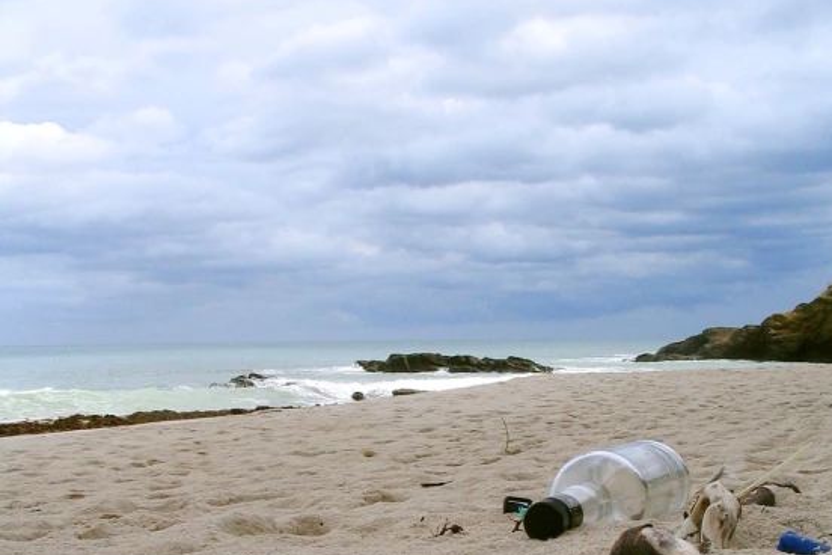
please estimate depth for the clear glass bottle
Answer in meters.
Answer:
1.39
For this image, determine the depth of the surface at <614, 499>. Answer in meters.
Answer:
1.39
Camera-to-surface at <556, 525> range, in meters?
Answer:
1.29
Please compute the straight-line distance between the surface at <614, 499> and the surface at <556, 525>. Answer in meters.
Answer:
0.13
